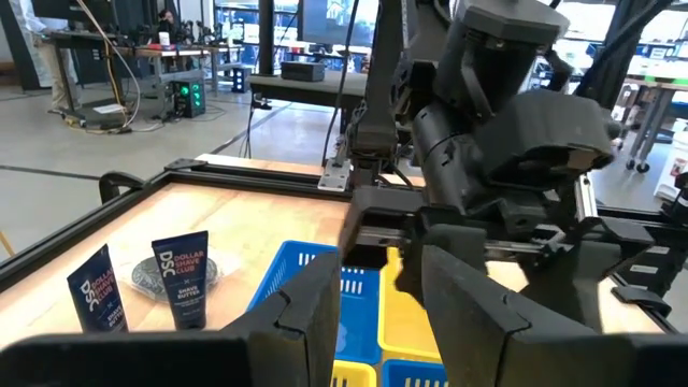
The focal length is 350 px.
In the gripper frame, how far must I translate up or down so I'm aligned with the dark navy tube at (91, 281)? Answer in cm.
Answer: 9.4 down
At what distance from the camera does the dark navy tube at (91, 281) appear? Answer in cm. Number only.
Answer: 26.1
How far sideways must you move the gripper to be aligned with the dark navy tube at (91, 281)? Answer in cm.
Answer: 20.4 to the left
